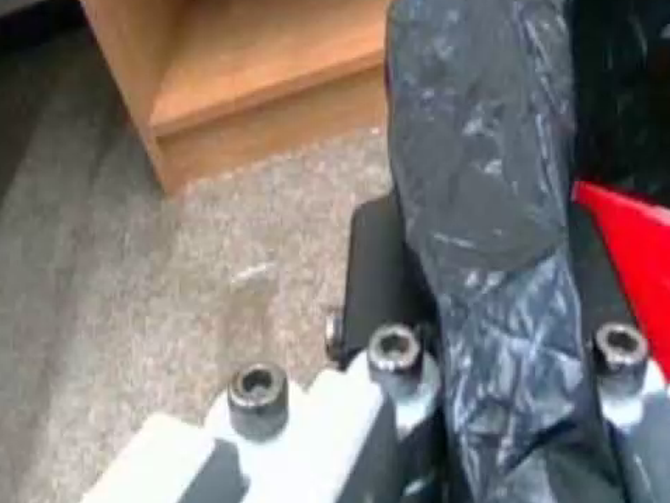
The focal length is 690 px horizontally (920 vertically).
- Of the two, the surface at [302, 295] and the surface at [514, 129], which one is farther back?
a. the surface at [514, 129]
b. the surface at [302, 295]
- b.
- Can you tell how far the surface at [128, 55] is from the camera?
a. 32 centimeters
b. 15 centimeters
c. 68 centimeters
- c.
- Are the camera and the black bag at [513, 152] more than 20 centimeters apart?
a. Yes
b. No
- b.
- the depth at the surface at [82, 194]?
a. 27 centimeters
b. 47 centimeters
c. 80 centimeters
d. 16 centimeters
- c.
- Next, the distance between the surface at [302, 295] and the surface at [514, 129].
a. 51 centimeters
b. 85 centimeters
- a.
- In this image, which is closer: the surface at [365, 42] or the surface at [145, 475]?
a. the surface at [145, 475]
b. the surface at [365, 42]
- a.
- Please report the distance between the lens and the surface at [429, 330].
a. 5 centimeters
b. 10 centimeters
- b.
